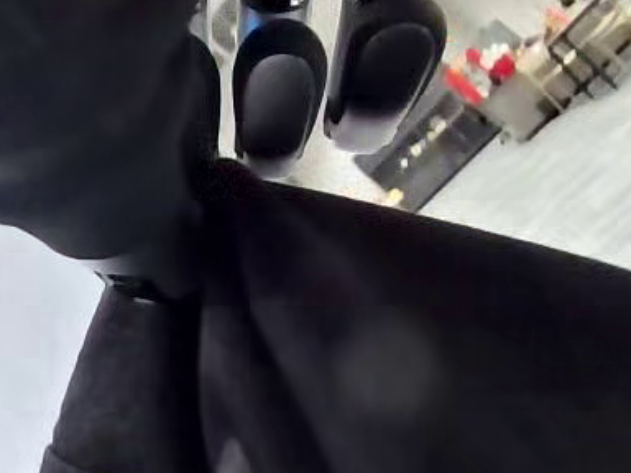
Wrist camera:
**Depth reading at the surface at (x=140, y=64)? Round it.**
5 centimeters

**camera to the black cloth at (x=464, y=353) distance pls
Round it.**
9 centimeters

**Would you say the surface at (x=362, y=276) sits under 20 centimeters away from the camera?**
yes

